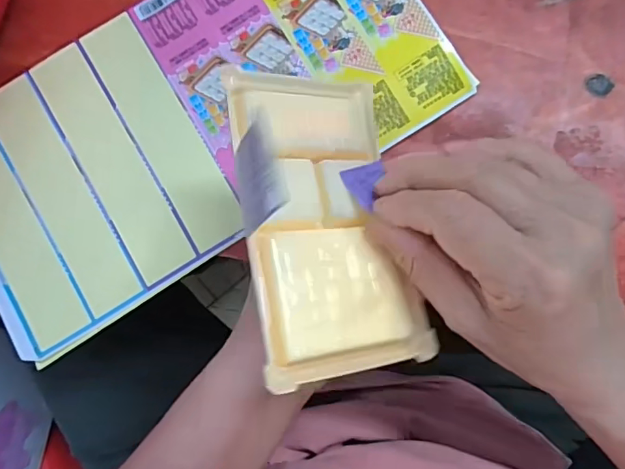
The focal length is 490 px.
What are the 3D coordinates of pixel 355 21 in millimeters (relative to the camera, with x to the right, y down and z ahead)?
(28, -138, 311)

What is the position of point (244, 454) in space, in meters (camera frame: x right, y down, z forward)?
(-0.032, 0.102, 0.234)

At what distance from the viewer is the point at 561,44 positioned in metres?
0.308

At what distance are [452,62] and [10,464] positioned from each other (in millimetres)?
595

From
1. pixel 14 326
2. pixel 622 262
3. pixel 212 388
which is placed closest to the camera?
pixel 212 388

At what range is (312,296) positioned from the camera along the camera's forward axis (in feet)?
0.667

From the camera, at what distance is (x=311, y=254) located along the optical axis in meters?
0.208

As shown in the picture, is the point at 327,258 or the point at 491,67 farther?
the point at 491,67

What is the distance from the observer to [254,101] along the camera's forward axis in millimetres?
221

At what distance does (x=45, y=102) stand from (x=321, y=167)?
215mm

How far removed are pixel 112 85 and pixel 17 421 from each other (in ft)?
1.355

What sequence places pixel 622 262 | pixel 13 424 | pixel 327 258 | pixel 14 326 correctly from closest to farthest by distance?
1. pixel 327 258
2. pixel 622 262
3. pixel 14 326
4. pixel 13 424

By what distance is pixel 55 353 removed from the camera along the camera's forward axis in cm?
32.3

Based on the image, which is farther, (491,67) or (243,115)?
(491,67)

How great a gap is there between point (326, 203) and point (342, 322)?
0.054 metres

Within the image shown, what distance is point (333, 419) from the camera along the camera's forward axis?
1.066 ft

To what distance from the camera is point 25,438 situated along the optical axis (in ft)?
1.849

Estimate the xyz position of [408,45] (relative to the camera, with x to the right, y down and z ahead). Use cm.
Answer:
(6.1, -12.0, 30.5)

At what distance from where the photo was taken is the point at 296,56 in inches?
12.42

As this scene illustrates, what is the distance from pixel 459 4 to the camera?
0.316 m

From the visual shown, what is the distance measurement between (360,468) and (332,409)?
6.1 cm

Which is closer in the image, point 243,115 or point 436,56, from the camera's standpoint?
point 243,115

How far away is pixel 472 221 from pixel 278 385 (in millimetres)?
95
